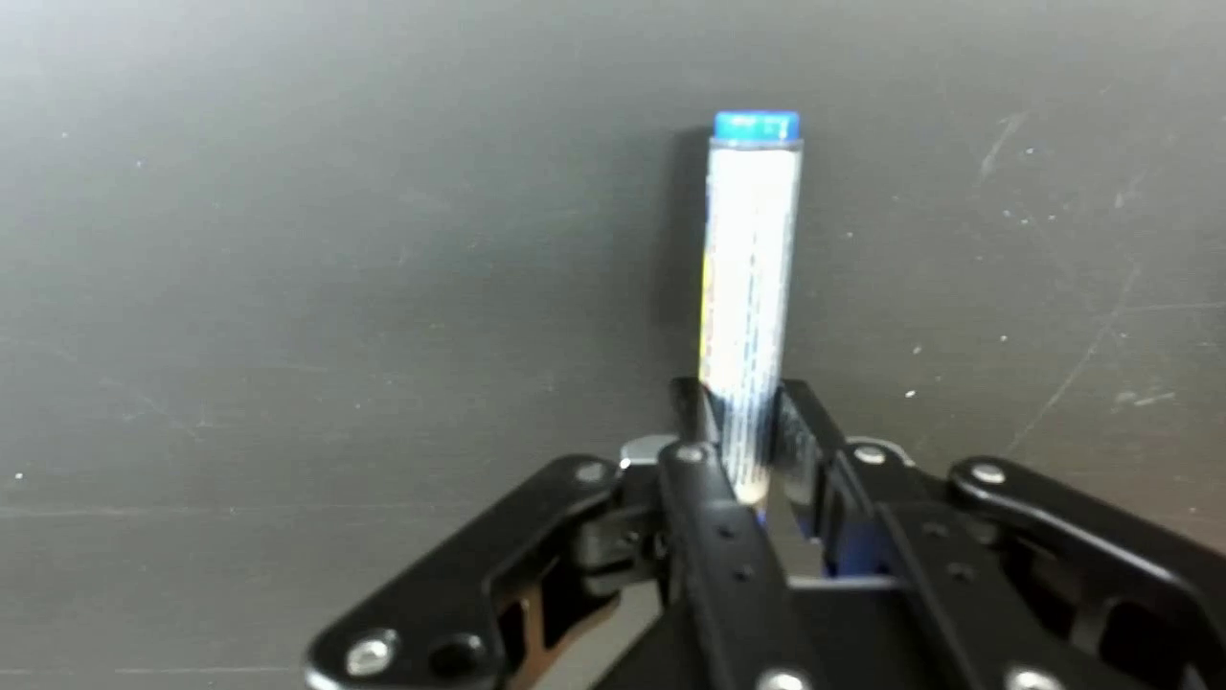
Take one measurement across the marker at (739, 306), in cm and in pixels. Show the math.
Real size ≈ 1.9 cm
Edges: (702, 303), (786, 311)
Apparent size = √((786 - 702)² + (311 - 303)²) = 84 px
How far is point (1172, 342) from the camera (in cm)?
19.7
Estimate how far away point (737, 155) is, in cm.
14.1
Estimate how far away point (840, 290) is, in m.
0.182
